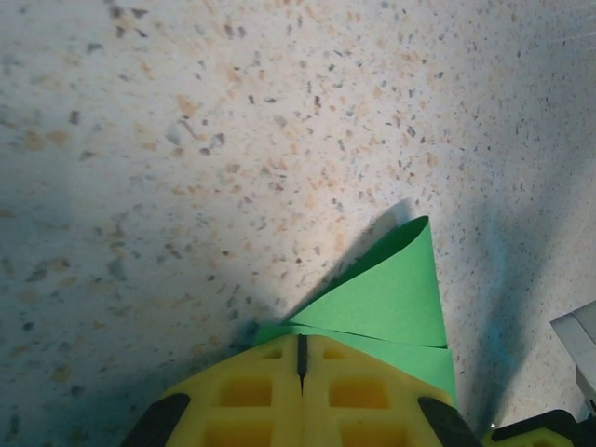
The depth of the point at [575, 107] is 9.9 inches.
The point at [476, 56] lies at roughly 5.9 inches from the camera.
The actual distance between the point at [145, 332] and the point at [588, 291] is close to 16.0 inches.
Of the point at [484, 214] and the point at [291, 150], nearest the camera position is the point at [291, 150].
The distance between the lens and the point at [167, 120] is 2.8 inches.
